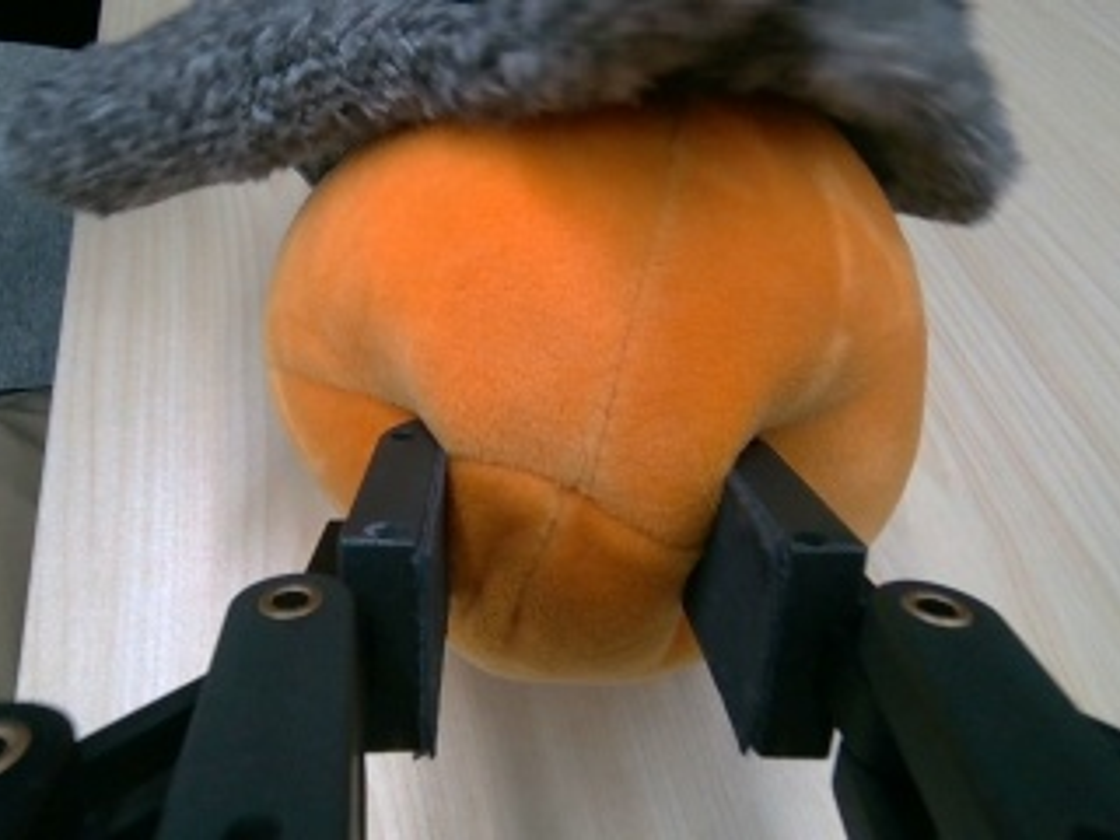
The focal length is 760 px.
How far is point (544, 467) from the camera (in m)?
0.084
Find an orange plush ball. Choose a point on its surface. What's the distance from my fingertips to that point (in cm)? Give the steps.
Where the fingertips would meet: pixel (549, 464), depth: about 11.2 cm
Orange plush ball: pixel (603, 351), depth: about 8.2 cm
Forward = object depth - fingertip depth = 8.2 - 11.2 = -3.0 cm
Right of the fingertips: about 0.4 cm
Down from the fingertips: about -1.4 cm
Straight-line distance = sqrt(forward^2 + right^2 + down^2) = sqrt((-3.0)^2 + 0.4^2 + (-1.4)^2) = 3.3 cm
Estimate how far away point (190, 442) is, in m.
0.216
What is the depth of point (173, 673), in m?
0.180
